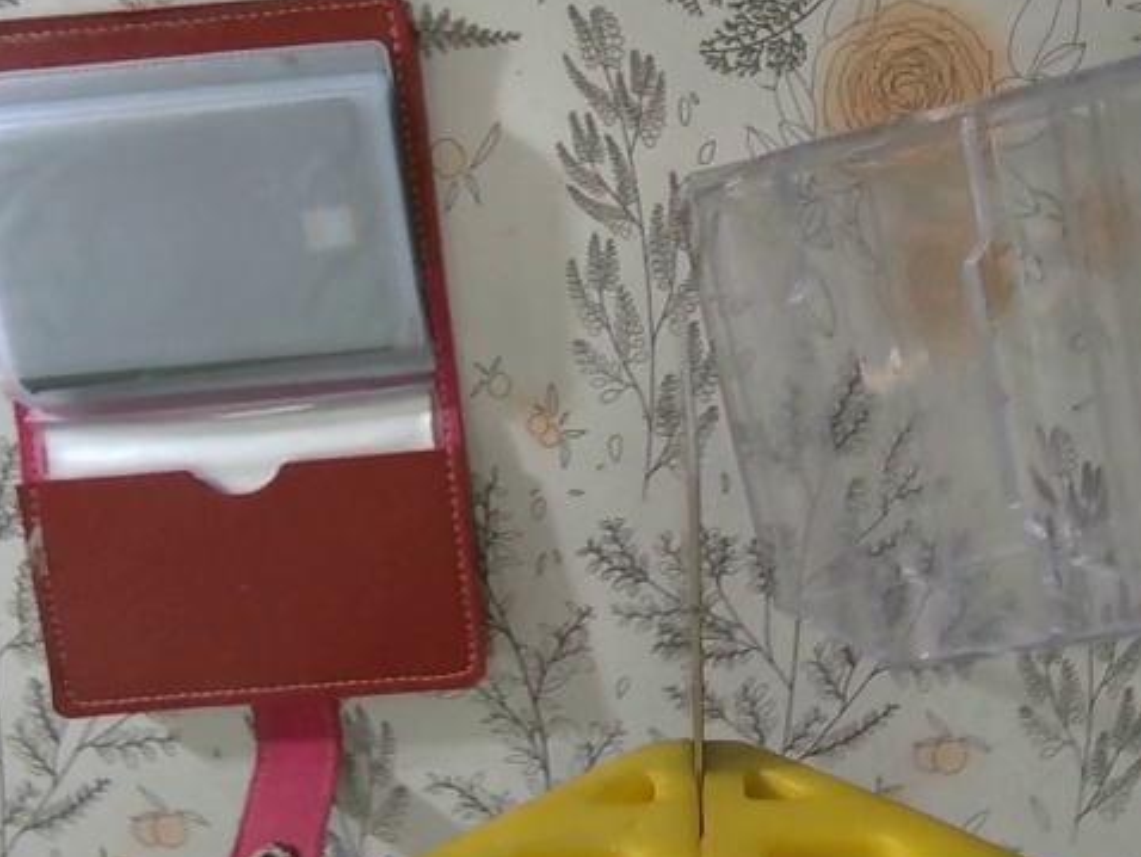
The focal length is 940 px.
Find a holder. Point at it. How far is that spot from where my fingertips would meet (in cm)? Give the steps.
Where the fingertips would meet: at (699, 786), depth ~ 9.3 cm
Holder: at (204, 361), depth ~ 20.4 cm
Forward = object depth - fingertip depth = 20.4 - 9.3 = 11.1 cm
Right of the fingertips ~ -10.8 cm
Down from the fingertips ~ -5.1 cm
Distance = sqrt(forward**2 + right**2 + down**2) = sqrt(11.1**2 + (-10.8)**2 + (-5.1)**2) = 16.3 cm
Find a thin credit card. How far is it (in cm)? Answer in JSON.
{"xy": [695, 576], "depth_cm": 22.7}
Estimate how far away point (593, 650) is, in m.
0.232
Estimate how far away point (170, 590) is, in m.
0.218
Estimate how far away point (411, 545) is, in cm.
21.7
